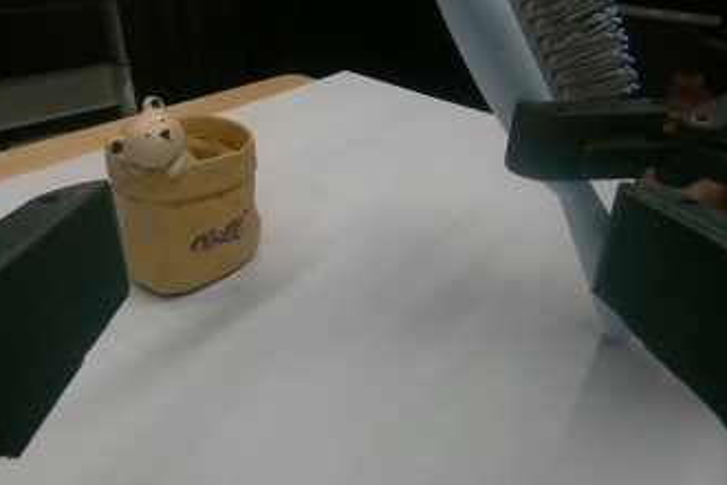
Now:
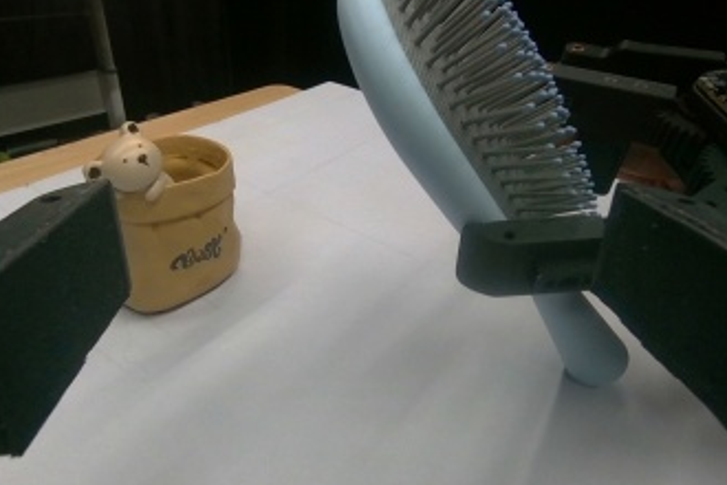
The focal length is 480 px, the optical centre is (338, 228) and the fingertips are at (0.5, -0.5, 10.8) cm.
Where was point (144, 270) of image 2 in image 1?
[164, 250]
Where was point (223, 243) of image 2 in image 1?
[244, 225]
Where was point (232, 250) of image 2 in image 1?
[252, 233]
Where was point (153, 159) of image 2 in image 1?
[175, 135]
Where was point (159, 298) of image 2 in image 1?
[179, 280]
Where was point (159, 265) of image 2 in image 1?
[180, 245]
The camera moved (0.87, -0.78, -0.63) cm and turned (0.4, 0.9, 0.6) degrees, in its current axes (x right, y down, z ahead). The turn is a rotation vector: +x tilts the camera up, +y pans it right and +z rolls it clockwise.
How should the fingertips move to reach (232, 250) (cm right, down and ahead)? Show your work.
In image 1: (252, 233)
Lens distortion: small
Corrected for the turn = (252, 233) rotated by (-0.4, -0.9, -0.6) degrees = (244, 237)
Parallax in y = 237 - 250 = -13 px
Pixels from centre = 237 - 228 = 9 px
Depth = (focal length × move down - pixels from centre × move ahead) / parallax = (480 × (-0.78) - 9 × (-0.63)) / (-13) = (-374.4 - (-5.67)) / (-13) = -368.73 / (-13) = 28.4 cm
Right of the camera = (x - centre x) × depth / focal length = (232 - 338) × 28.4 / 480 = -6.3 cm
Down from the camera = (y - centre y) × depth / focal length = (250 - 228) × 28.4 / 480 = 1.3 cm
From the fingertips = (right, down, depth) - fingertips = (-6.3, 1.3, 28.4) - (0.5, -0.5, 10.8) = (-6.8, 1.8, 17.6) cm
Between the fingers? no
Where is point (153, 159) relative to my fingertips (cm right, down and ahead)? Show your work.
In image 1: (175, 135)
Lens distortion: small
Corrected for the turn = (175, 135) rotated by (-0.4, -0.9, -0.6) degrees = (166, 140)
Parallax in y = 140 - 159 = -19 px
Pixels from centre = 140 - 228 = -88 px
Depth = (focal length × move down - pixels from centre × move ahead) / parallax = (480 × (-0.78) - (-88) × (-0.63)) / (-19) = (-374.4 - 55.44) / (-19) = -429.84 / (-19) = 22.6 cm
Right of the camera = (x - centre x) × depth / focal length = (153 - 338) × 22.6 / 480 = -8.7 cm
Down from the camera = (y - centre y) × depth / focal length = (159 - 228) × 22.6 / 480 = -3.2 cm
From the fingertips = (right, down, depth) - fingertips = (-8.7, -3.2, 22.6) - (0.5, -0.5, 10.8) = (-9.2, -2.7, 11.8) cm
Between the fingers? no
